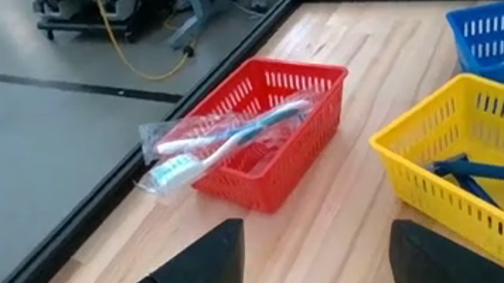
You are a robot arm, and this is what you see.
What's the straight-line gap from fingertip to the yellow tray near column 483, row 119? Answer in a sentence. The gap between the jaw tips and the yellow tray near column 483, row 119 is about 0.30 metres.
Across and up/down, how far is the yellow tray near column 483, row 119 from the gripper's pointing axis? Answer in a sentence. The alignment correction needed for the yellow tray near column 483, row 119 in the tool frame is 0.15 metres right and 0.04 metres down.
